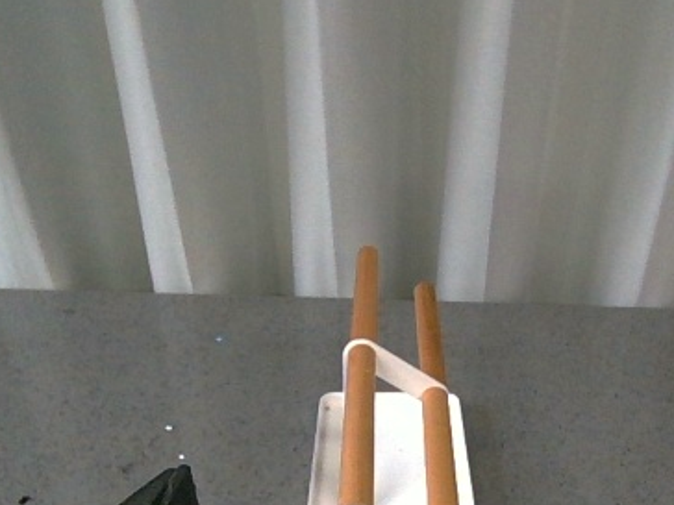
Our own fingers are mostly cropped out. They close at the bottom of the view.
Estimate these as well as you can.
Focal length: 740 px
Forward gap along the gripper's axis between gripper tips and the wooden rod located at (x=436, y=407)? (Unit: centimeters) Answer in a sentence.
Counting only the direction the gripper points, the wooden rod located at (x=436, y=407) is ahead of the jaw tips by 25.6 centimetres.
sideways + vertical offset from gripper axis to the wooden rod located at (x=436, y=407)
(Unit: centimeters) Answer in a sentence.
To line the gripper up with the wooden rod located at (x=436, y=407) in its own frame, it should move 0.1 centimetres left and 16.3 centimetres down.
